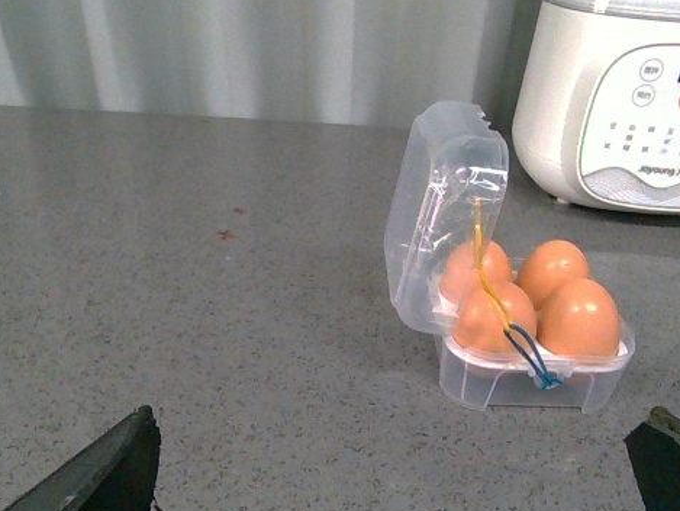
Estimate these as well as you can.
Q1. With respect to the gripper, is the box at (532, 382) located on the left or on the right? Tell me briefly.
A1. I'm going with right.

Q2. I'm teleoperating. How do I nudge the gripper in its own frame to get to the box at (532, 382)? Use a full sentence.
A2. It's 8.9 centimetres to the right, 11.3 centimetres down and 16.0 centimetres forward in the gripper's frame.

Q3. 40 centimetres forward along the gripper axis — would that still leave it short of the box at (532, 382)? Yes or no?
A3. No

